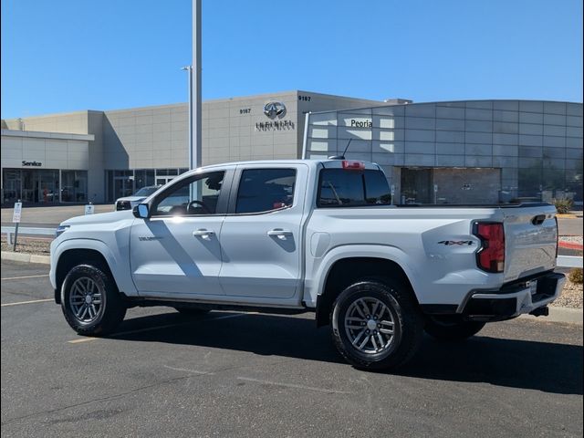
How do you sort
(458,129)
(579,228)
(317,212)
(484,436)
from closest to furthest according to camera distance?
(484,436)
(317,212)
(579,228)
(458,129)

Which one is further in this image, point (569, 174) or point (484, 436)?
point (569, 174)

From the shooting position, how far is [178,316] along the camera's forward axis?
8.48m

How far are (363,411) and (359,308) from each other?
1.25 metres

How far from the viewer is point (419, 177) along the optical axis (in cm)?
5278

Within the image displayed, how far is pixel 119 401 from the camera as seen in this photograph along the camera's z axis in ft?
15.7

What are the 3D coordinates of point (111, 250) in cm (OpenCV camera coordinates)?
(-208, 36, 688)

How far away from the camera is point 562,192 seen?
5344 centimetres

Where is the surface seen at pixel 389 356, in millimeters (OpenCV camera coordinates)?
(889, 1256, 5449)

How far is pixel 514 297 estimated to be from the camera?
503 cm

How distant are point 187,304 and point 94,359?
1.14 m

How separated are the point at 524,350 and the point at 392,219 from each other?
2326 mm

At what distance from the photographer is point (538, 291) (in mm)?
5723

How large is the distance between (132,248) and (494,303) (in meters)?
3.96

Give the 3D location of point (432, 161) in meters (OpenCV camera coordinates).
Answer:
(11.94, -4.94, 50.81)

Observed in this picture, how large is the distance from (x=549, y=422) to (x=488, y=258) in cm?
135

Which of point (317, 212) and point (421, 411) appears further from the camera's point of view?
point (317, 212)

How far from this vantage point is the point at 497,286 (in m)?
5.07

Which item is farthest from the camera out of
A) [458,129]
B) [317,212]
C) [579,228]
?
[458,129]

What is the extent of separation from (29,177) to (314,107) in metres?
25.8

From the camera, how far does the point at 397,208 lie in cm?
565

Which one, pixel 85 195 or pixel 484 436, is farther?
pixel 85 195

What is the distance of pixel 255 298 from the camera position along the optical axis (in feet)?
20.1
